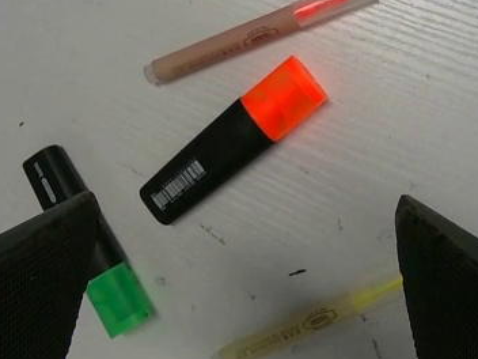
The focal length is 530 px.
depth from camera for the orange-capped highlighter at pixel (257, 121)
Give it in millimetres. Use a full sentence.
Measured from the camera, the orange-capped highlighter at pixel (257, 121) is 246 millimetres away.
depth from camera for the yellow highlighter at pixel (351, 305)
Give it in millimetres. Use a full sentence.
Measured from the camera, the yellow highlighter at pixel (351, 305) is 257 millimetres away.
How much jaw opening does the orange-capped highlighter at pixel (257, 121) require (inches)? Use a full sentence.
The real width of the orange-capped highlighter at pixel (257, 121) is roughly 1.1 inches.
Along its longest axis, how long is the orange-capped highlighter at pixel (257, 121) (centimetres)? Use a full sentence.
The overall length of the orange-capped highlighter at pixel (257, 121) works out to 10.3 centimetres.
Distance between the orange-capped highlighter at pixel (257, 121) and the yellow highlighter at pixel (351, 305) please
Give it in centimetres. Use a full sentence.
Going straight from the orange-capped highlighter at pixel (257, 121) to the yellow highlighter at pixel (351, 305) covers 10.0 centimetres.
